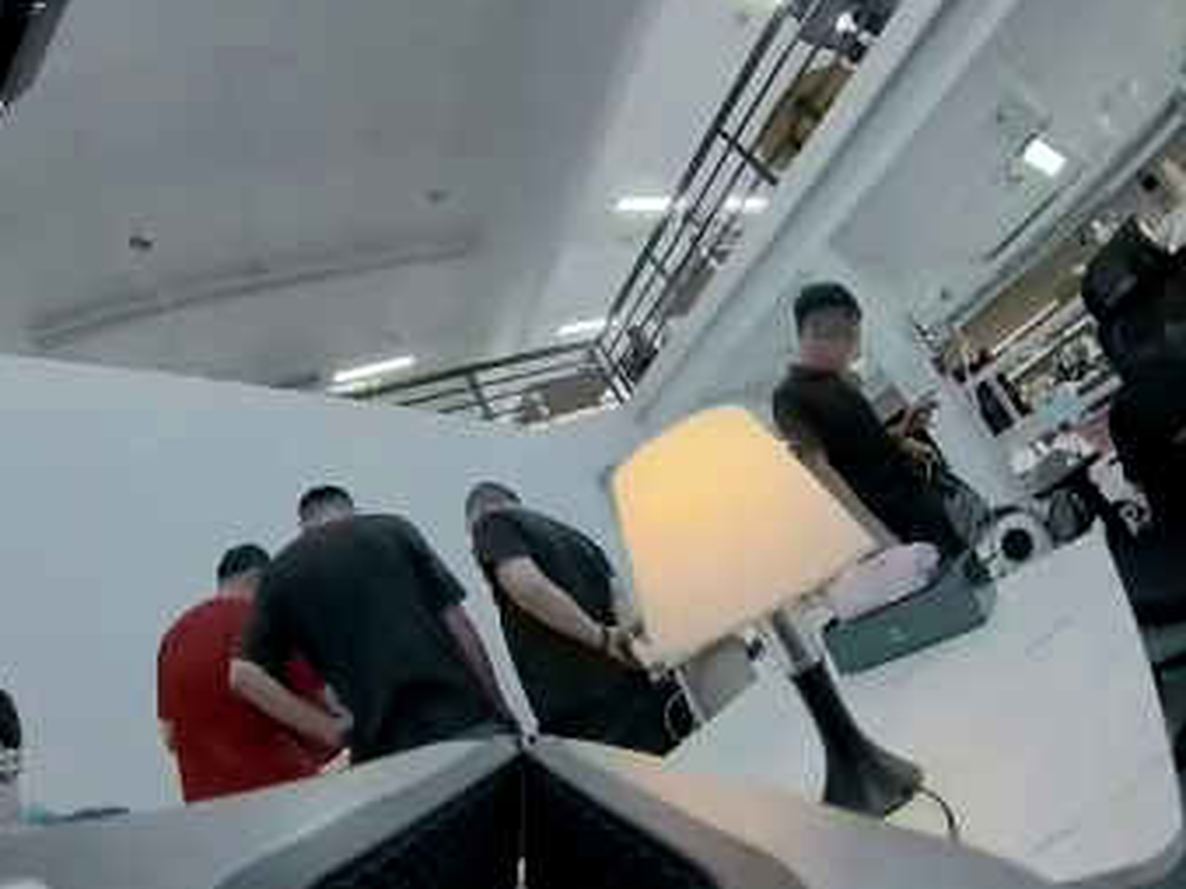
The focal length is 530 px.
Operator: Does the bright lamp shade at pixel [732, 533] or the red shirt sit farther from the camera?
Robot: The red shirt
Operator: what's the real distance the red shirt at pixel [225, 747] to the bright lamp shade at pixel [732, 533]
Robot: 153.0 cm
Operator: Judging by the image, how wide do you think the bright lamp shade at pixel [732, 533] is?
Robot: 16.2 cm
